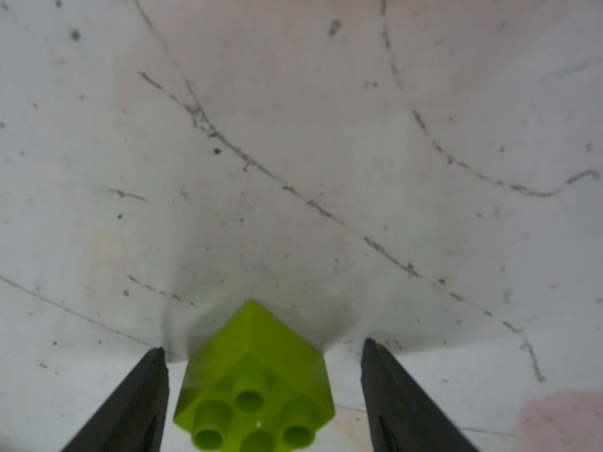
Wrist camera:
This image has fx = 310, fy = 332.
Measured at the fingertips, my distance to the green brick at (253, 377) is 2.1 centimetres.
